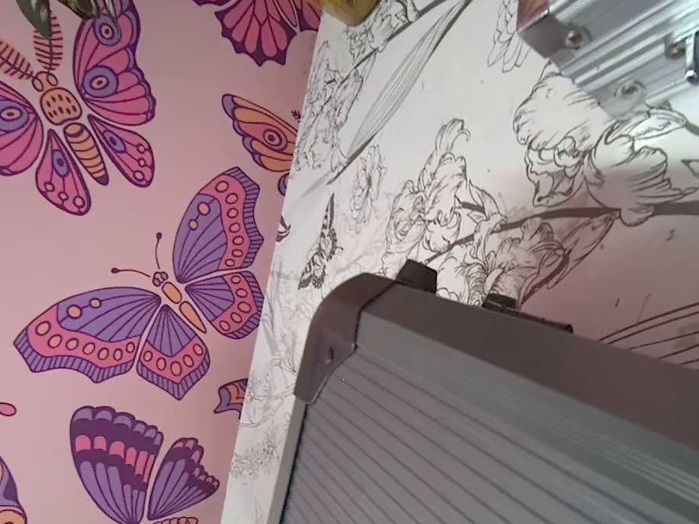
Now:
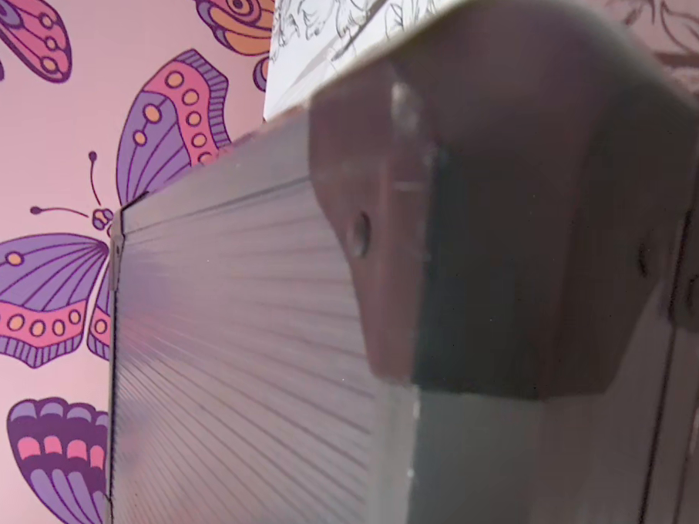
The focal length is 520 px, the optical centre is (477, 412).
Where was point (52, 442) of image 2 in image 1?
[99, 441]
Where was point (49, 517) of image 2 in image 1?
[88, 500]
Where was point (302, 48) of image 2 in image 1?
[310, 173]
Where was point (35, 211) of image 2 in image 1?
[114, 271]
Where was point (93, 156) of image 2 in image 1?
[159, 235]
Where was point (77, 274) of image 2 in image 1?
[136, 317]
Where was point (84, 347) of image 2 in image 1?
[133, 371]
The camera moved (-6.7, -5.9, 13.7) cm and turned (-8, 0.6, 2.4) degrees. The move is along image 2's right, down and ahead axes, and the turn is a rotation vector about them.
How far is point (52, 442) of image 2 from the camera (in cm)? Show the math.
Match in image 1: (99, 441)
Lens distortion: small
With the camera's turn undone = (99, 441) rotated by (8, -0.6, -2.4) degrees = (91, 384)
Disparity in y = 384 - 442 = -58 px
Pixels from centre = 384 - 412 = -28 px
Depth = (focal length * move down - pixels from centre * move ahead) / disparity = (520 * (-5.9) - (-28) * 13.7) / (-58) = (-3068 - (-383.6)) / (-58) = -2684.4 / (-58) = 46.3 cm
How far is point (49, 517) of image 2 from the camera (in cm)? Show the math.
Match in image 1: (88, 500)
Lens distortion: small
With the camera's turn undone = (88, 500) rotated by (8, -0.6, -2.4) degrees = (88, 443)
Disparity in y = 443 - 517 = -74 px
Pixels from centre = 443 - 412 = 31 px
Depth = (focal length * move down - pixels from centre * move ahead) / disparity = (520 * (-5.9) - 31 * 13.7) / (-74) = (-3068 - 424.7) / (-74) = -3492.7 / (-74) = 47.2 cm
